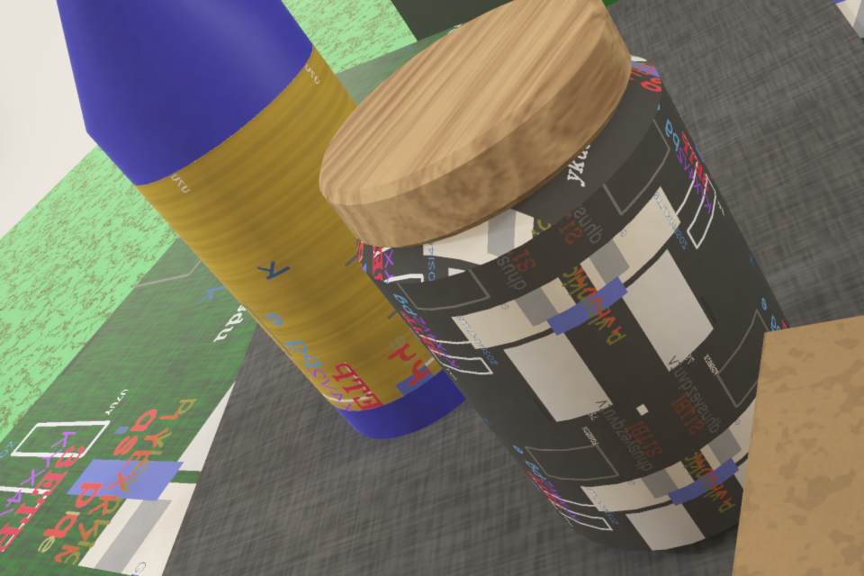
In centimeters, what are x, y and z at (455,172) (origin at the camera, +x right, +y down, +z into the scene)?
(0.4, -2.0, 16.5)

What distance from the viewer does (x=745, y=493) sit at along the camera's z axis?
0.15 meters

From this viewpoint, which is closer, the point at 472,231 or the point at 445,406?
the point at 472,231

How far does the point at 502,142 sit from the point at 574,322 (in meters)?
0.04

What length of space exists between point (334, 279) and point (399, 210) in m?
0.11

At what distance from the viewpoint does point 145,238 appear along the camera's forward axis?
3.25 metres

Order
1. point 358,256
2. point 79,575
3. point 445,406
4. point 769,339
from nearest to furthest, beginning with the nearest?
point 769,339
point 358,256
point 445,406
point 79,575

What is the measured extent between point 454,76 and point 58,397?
41.8cm

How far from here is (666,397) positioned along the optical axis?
19.1 centimetres

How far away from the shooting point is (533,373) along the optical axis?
18.8cm

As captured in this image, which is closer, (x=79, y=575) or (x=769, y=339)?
(x=769, y=339)

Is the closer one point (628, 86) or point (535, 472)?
point (628, 86)

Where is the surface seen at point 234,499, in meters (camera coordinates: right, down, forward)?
(-0.072, 0.078, 0.347)

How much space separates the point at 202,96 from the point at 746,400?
15.7 cm

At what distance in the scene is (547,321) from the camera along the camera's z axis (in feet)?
0.59

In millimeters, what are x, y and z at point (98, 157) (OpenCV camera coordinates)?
(-1708, -671, 4843)

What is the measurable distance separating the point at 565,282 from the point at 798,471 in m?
0.05

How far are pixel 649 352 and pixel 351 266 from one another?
0.392 feet

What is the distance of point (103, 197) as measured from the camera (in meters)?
4.08

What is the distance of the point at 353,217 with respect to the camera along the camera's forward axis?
0.18 metres

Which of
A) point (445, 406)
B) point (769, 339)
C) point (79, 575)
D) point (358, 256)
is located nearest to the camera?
point (769, 339)

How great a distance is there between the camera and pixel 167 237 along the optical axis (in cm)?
310.6

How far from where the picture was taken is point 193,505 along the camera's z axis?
0.36 metres
